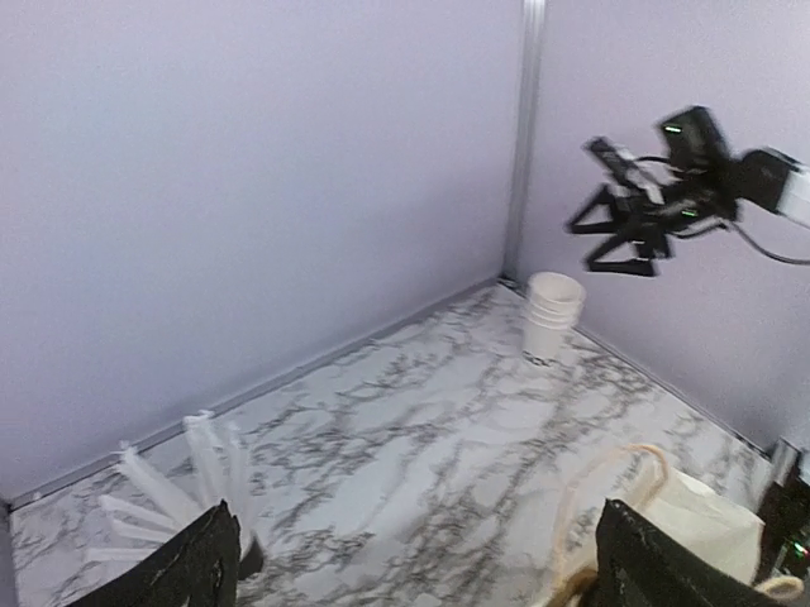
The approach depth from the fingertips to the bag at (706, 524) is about 109 mm.
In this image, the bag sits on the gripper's right.
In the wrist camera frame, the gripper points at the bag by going down.
